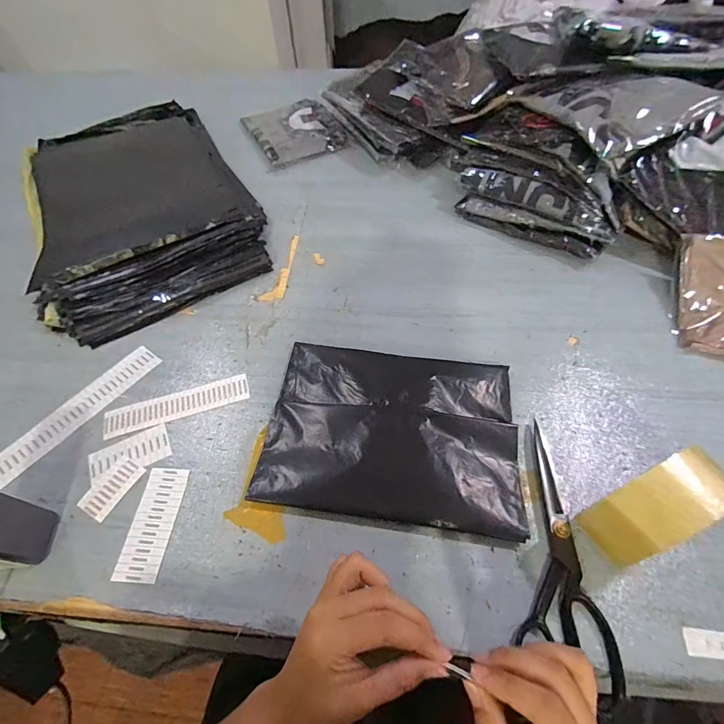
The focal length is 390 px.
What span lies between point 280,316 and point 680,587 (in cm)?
52.7

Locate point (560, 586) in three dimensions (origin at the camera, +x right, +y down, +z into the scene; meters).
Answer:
(0.180, 0.203, 0.352)

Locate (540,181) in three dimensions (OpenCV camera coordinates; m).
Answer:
(0.268, -0.270, 0.581)

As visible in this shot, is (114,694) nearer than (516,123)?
No

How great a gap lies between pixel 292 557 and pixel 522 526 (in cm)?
22.5

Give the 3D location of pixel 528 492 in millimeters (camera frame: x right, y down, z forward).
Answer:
(173, 136, 405)

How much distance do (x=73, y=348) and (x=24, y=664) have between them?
356mm

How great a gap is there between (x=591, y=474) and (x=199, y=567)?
410 millimetres

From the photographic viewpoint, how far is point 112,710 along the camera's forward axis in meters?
0.863

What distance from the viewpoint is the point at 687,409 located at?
45.3 cm

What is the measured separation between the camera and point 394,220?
667 mm

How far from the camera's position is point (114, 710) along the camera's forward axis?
863mm

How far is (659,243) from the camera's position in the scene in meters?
0.578

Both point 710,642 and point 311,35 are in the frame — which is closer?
point 710,642

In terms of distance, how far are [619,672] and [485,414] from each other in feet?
0.791

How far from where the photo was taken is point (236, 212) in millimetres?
616

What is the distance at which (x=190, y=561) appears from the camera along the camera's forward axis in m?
0.377

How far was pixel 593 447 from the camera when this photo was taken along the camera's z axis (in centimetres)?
43.0

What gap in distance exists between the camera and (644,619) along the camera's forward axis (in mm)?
338

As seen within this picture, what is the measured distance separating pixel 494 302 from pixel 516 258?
3.92 inches

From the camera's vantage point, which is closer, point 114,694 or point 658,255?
point 658,255

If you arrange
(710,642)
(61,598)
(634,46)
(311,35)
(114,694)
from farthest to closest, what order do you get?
1. (311,35)
2. (114,694)
3. (634,46)
4. (61,598)
5. (710,642)

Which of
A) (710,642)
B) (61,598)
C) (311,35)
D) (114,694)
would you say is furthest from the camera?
(311,35)
